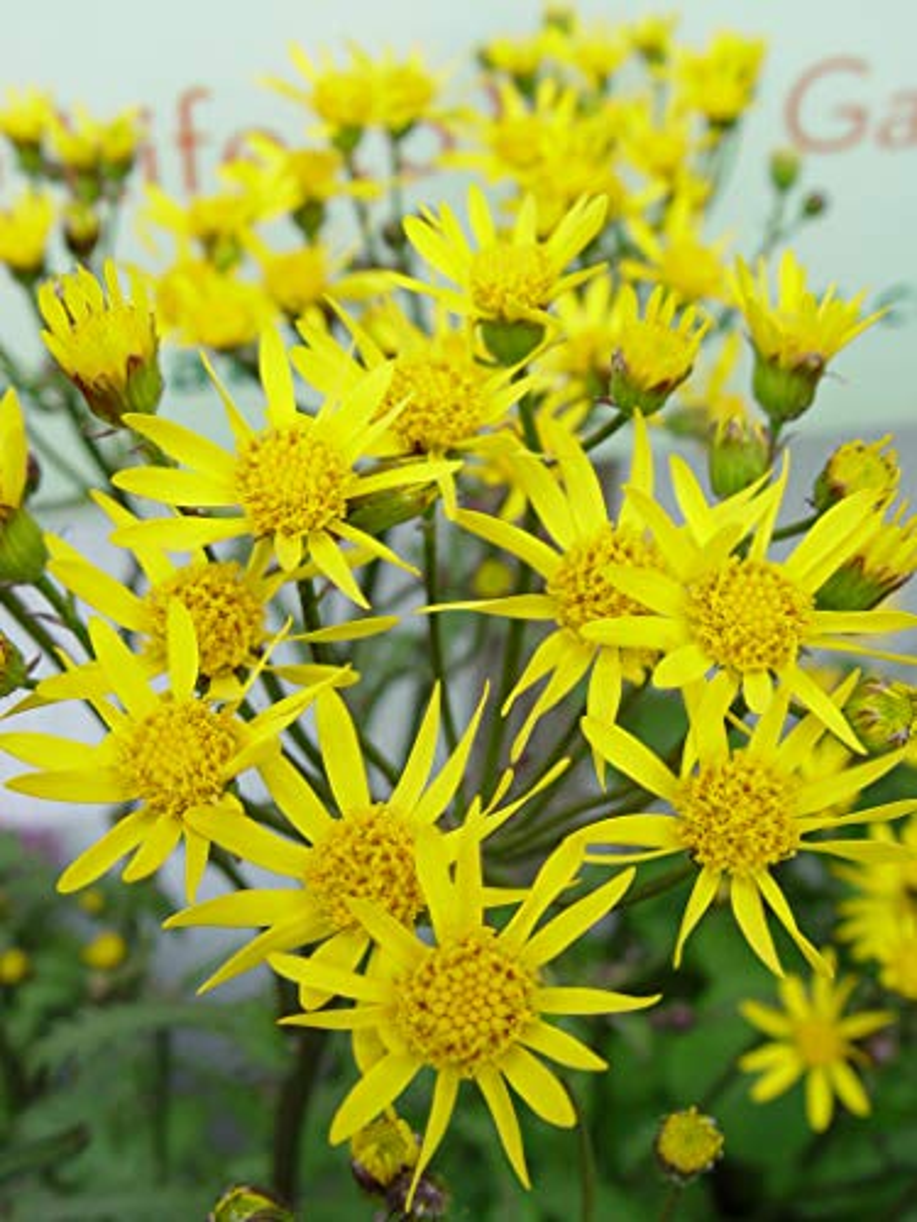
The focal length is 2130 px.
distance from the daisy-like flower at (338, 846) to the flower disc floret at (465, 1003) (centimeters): 1.2
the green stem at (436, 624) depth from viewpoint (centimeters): 13.8
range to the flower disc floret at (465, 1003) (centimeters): 12.2
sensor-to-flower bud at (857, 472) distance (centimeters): 13.9
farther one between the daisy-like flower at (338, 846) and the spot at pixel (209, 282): spot at pixel (209, 282)
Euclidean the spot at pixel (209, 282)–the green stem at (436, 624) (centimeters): 6.1
